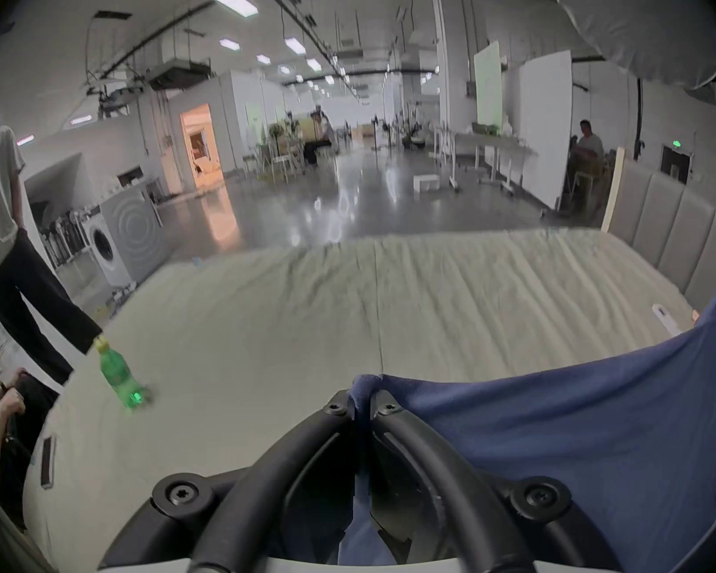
The range from the camera to pixel column 374, row 337 is 1.5 ft.
From the camera, pixel column 359, row 83 is more distant than pixel column 277, row 230 by 9.0 ft.
The real-world distance between pixel column 359, row 83 and pixel column 553, row 222 is approximately 19.8 ft.
From the viewpoint of this photo, pixel column 547, row 134 is 6.2 ft away.
